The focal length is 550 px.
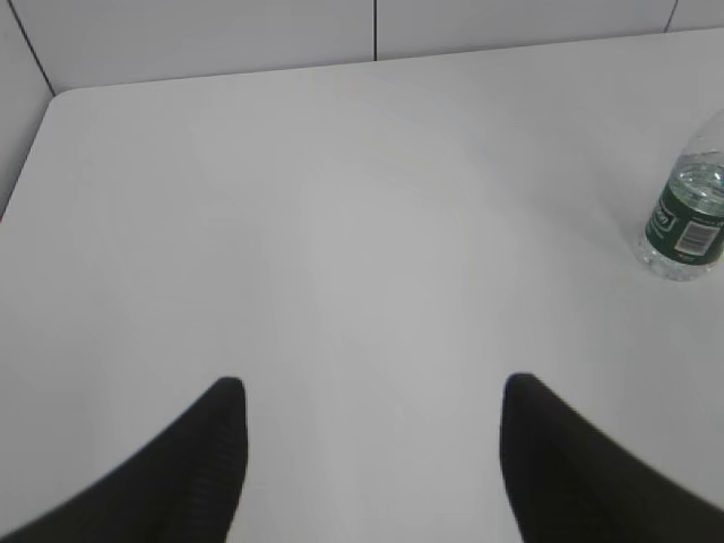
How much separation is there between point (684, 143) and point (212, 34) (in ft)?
1.720

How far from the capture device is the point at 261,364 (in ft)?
1.312

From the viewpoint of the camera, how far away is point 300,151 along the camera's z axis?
57.1 centimetres

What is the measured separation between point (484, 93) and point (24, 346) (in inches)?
20.27

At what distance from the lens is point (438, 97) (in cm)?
63.2

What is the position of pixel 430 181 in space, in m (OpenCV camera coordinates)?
(0.066, -0.069, 0.534)

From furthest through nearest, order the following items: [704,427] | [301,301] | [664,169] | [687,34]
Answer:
[687,34] → [664,169] → [301,301] → [704,427]

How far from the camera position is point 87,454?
0.359 meters

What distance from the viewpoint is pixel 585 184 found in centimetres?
52.6

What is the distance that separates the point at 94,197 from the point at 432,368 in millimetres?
359

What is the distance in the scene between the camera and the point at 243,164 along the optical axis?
55.7 centimetres

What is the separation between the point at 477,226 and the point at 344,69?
0.300 meters

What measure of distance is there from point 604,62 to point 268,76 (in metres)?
0.405

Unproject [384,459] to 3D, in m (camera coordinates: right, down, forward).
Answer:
(0.014, 0.130, 0.350)

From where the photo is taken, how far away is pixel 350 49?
2.229 feet

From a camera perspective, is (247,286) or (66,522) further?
(247,286)

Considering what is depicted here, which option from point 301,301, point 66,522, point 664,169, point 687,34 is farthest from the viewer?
point 687,34

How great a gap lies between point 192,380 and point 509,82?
485 mm

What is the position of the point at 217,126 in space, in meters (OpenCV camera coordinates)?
(-0.156, -0.137, 0.604)

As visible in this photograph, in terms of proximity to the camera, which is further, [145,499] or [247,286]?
[247,286]

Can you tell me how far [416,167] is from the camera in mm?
549

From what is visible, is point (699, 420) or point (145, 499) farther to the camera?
point (699, 420)

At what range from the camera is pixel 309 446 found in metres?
0.358
